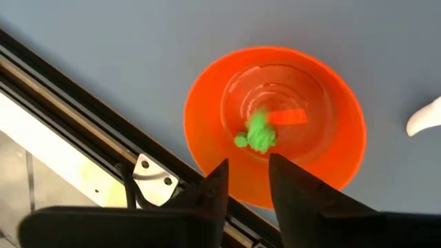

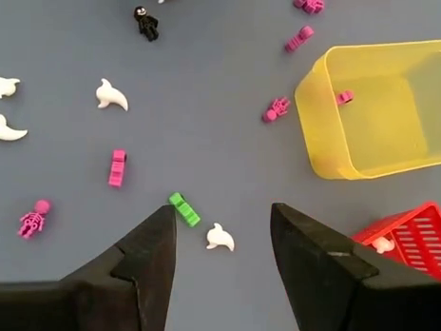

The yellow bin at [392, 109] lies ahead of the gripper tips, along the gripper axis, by 28.0 cm.
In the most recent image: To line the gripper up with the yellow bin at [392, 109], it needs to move 23.0 cm to the right.
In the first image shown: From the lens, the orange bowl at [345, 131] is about 14.8 cm away.
